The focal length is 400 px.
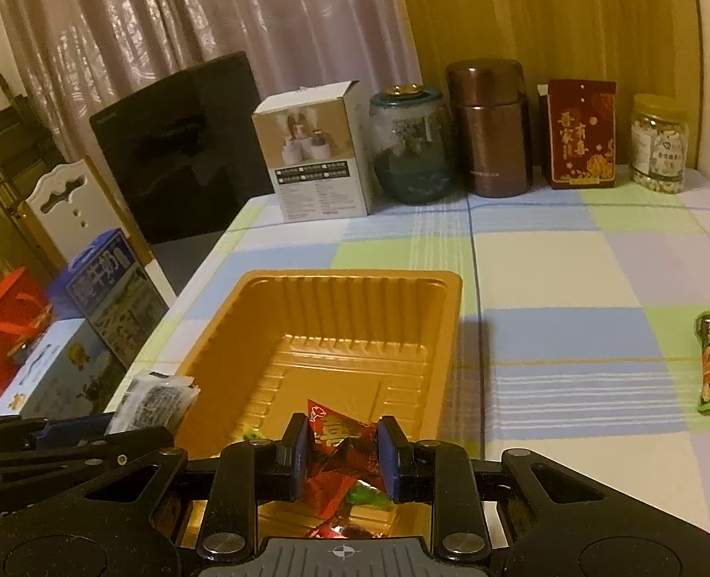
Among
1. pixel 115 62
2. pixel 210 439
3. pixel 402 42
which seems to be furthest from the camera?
pixel 115 62

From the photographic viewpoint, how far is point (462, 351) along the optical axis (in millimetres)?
349

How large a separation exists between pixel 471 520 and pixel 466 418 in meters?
0.250

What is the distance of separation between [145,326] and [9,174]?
4.666 feet

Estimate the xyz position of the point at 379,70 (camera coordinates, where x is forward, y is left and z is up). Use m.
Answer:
(1.287, -0.091, 0.766)

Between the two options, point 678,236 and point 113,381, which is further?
point 113,381

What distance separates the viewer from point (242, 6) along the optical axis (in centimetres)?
120.6

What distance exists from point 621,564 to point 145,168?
0.970 m

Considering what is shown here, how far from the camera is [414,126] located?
51.8 cm

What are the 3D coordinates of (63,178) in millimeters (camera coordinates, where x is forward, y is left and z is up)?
(1106, 985, 405)

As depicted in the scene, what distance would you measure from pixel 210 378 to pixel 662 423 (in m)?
0.370

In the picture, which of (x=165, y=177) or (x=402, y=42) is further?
(x=402, y=42)

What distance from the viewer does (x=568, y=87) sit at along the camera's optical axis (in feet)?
1.455

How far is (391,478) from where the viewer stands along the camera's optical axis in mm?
94

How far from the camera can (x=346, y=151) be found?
20.79 inches

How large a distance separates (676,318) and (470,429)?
0.245 metres

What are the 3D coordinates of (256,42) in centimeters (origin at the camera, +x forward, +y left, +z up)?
(129.1, 35.1, 92.0)

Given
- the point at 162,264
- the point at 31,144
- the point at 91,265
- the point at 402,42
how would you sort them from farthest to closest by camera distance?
the point at 31,144
the point at 402,42
the point at 162,264
the point at 91,265

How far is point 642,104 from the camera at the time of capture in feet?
1.459

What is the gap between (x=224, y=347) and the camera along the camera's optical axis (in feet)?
1.132

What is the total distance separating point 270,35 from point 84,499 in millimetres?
1554

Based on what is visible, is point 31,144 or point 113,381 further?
point 31,144

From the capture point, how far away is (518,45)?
501 mm
